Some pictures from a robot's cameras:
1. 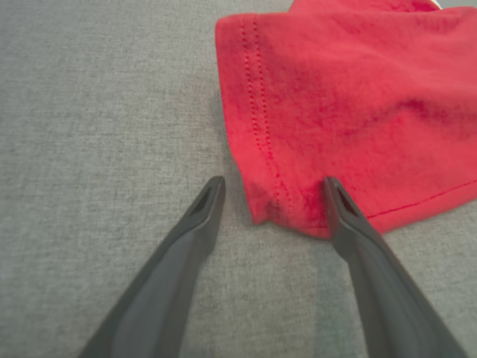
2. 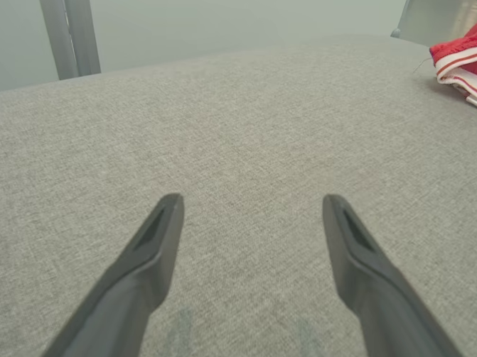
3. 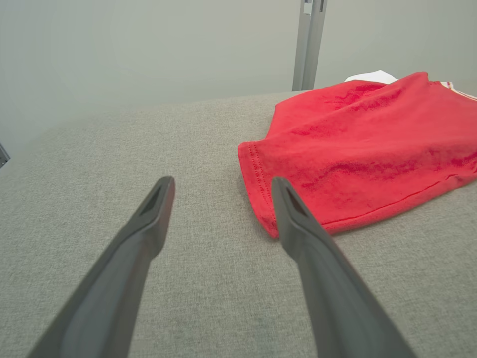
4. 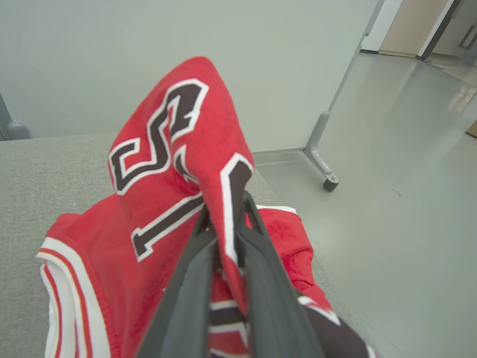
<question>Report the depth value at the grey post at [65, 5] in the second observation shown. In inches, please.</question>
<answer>I'd say 22 inches.</answer>
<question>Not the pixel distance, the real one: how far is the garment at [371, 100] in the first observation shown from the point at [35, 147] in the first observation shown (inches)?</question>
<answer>6 inches or so.</answer>
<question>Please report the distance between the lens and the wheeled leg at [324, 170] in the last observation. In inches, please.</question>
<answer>Approximately 41 inches.</answer>
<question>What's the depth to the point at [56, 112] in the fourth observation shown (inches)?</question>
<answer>Approximately 22 inches.</answer>
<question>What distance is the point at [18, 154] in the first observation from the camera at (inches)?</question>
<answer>The depth is 4 inches.</answer>
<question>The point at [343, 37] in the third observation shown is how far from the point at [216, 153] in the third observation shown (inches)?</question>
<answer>Around 26 inches.</answer>
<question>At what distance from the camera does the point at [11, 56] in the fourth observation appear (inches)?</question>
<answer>18 inches, roughly.</answer>
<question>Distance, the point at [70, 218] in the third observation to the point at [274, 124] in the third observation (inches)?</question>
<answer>The distance is about 10 inches.</answer>
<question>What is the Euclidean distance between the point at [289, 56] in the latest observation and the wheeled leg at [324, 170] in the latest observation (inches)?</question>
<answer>approx 19 inches</answer>
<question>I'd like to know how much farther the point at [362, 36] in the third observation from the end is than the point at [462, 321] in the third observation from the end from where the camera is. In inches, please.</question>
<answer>I'd say 17 inches.</answer>
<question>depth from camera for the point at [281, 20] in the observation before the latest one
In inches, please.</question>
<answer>26 inches, roughly.</answer>
